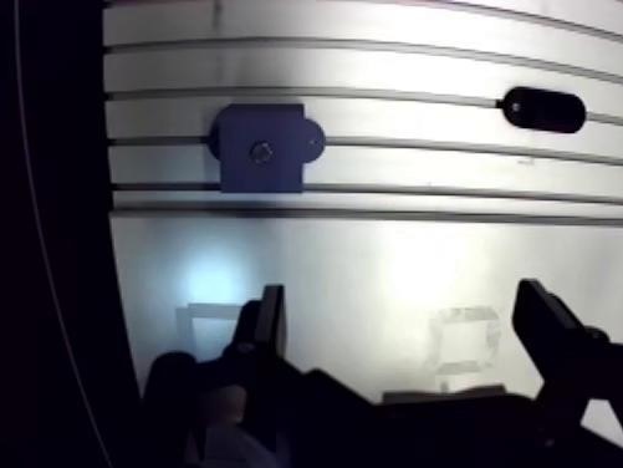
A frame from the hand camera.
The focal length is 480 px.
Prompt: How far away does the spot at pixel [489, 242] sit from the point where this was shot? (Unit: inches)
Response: 20.1 in

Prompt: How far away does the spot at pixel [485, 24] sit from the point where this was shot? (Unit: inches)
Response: 17.2 in

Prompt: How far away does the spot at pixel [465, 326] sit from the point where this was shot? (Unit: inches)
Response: 21.6 in

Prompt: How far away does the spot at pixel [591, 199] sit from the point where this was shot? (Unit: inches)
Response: 20.1 in

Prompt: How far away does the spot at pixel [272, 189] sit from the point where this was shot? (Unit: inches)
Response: 16.7 in

